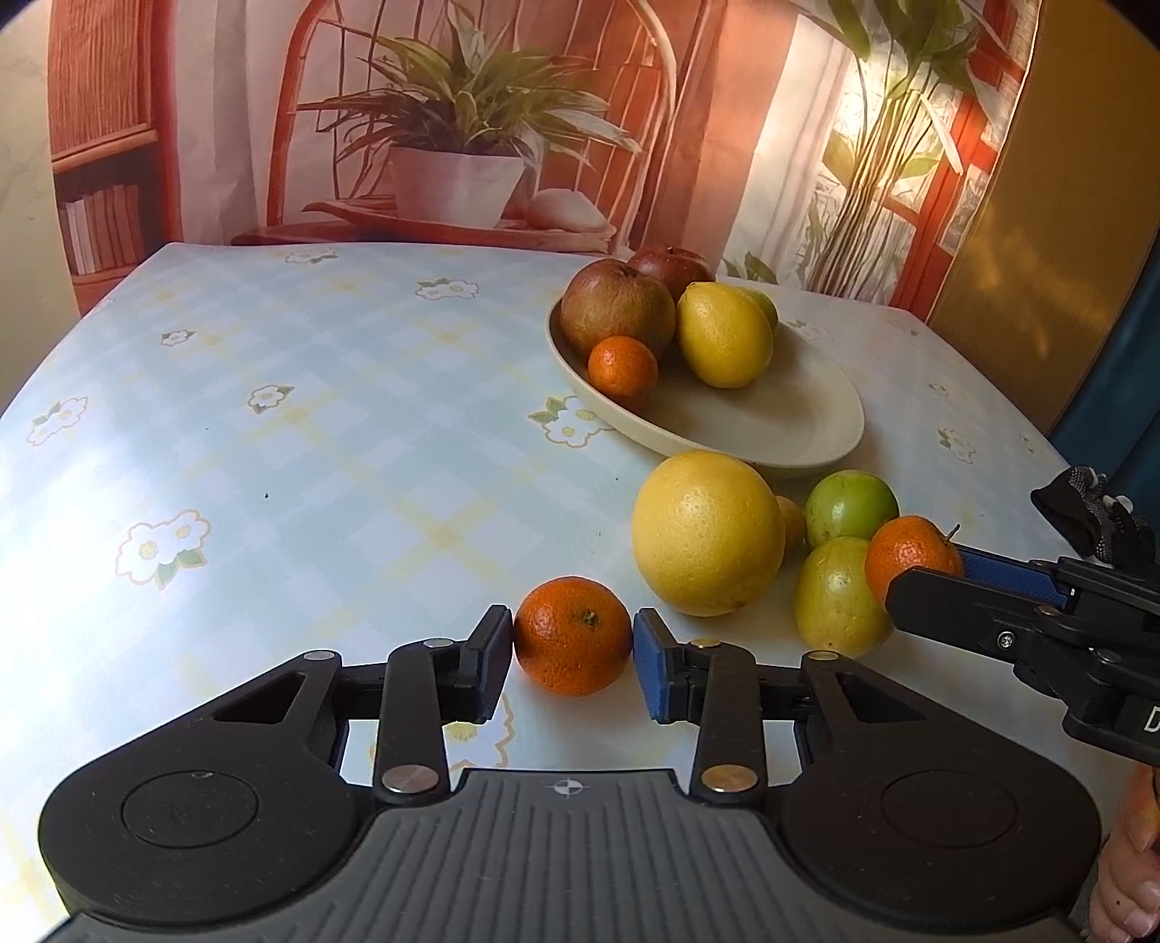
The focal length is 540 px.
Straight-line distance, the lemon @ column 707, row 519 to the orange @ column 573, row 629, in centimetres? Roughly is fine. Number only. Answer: 6
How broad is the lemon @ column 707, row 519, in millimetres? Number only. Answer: 53
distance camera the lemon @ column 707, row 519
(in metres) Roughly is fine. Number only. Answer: 0.17
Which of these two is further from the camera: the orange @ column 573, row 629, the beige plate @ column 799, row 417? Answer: beige plate
